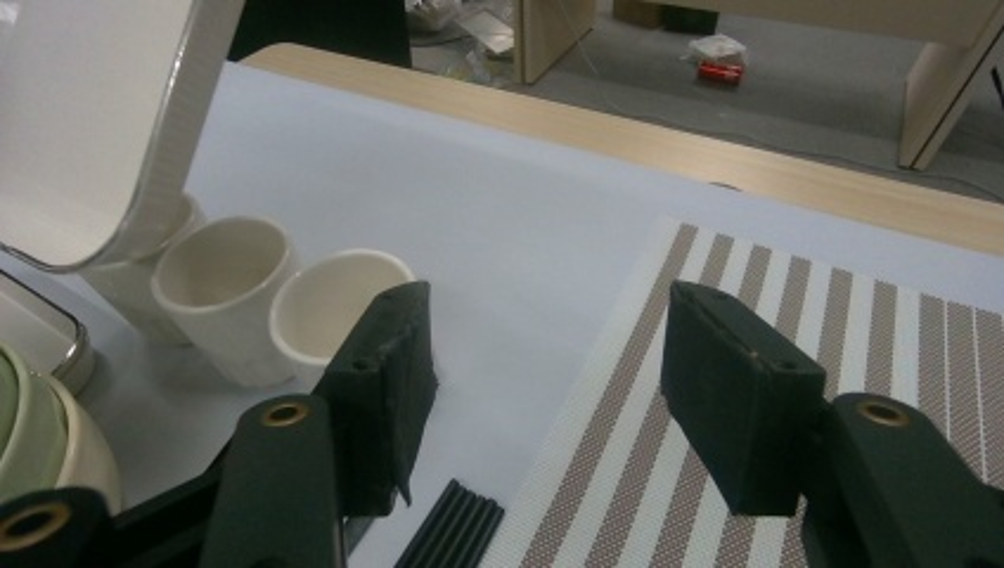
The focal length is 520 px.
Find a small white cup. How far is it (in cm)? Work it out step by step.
Pixel: (221, 273)
Edge pixels: (218, 370), (228, 219)
Size in the image = sqrt((228 - 218)**2 + (370 - 219)**2) = 151 px
True size ~ 7.5 cm
Depth = focal length * true size / size in the image = 520 * 7.5 / 151 = 25.8 cm
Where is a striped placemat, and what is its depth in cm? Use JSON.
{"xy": [619, 505], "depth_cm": 22.1}
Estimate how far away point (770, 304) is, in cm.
28.8
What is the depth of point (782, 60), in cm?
188.1
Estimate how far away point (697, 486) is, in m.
0.224
